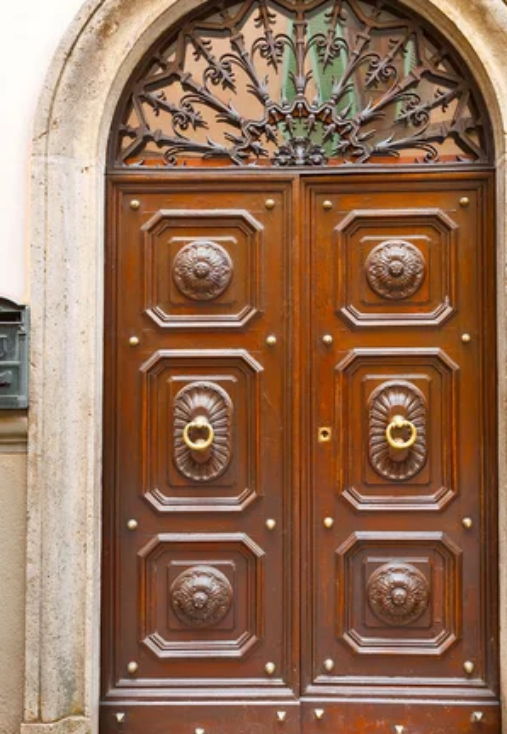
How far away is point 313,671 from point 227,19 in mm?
2936

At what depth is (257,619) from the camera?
3.37 meters

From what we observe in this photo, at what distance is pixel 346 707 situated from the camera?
10.8 ft

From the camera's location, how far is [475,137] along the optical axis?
3.43m

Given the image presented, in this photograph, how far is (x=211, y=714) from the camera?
329 cm

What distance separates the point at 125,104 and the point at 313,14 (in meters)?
0.95

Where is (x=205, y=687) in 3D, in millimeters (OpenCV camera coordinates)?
(-212, 1401, 3335)

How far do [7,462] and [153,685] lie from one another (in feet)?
3.81

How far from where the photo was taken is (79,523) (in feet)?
10.7

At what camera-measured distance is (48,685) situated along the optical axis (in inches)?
124

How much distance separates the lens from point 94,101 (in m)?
3.34

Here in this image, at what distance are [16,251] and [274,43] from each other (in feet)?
4.84

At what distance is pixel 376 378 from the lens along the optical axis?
11.2 feet

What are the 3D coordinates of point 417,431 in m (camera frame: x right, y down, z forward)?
(0.72, 0.29, 3.35)

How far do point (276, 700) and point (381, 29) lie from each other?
301 centimetres

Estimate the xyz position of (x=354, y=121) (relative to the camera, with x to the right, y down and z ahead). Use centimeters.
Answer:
(45, -109, 343)

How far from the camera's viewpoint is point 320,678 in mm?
3333

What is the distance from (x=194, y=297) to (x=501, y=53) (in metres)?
1.67
